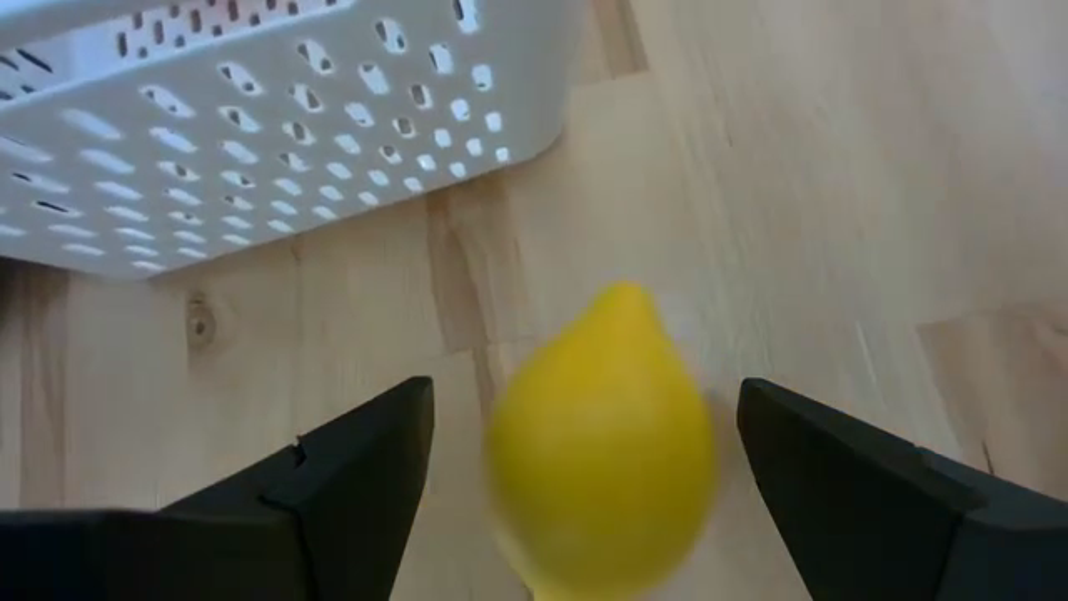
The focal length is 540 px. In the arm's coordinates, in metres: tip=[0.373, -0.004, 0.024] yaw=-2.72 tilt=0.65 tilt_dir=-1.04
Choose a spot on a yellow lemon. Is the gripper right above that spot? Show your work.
Yellow lemon: at (601, 441)
Where the gripper would land: (588, 402)
Gap right in the picture ≈ 0.003 m
Gap up in the picture ≈ -0.008 m
Picture right, in the arm's axes = (cos(yaw), sin(yaw)) = (cos(-2.72), sin(-2.72)) = (-0.912, -0.409)
Picture up, in the arm's axes = (-sin(yaw), cos(yaw)) = (0.409, -0.912)
Move = gap right × picture right + gap up × picture up = 0.003 × (-0.912, -0.409) + (-0.008) × (0.409, -0.912) = (-0.006, 0.006) m
New position = tip + move = (0.373, -0.004) + (-0.006, 0.006) = (0.367, 0.002) m
Length of the move = √((-0.006)² + 0.006²) = 0.008 m
Lined up (within 0.02 m)? 0.008 < 0.02, so yes
